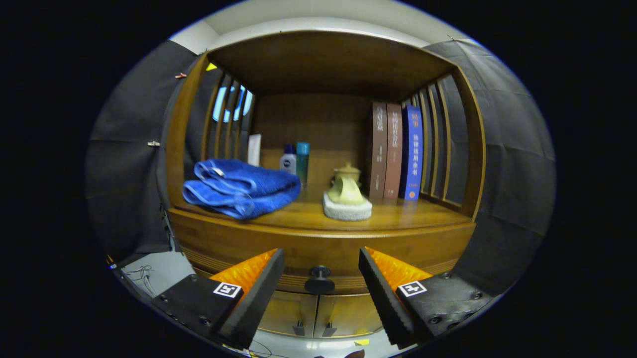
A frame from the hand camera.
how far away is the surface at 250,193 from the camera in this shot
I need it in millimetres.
217
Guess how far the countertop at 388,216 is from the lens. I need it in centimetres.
24.3
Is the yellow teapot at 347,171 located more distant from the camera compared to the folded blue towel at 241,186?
yes
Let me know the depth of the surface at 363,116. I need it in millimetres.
502
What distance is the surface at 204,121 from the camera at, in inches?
30.3
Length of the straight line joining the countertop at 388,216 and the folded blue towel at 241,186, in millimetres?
236
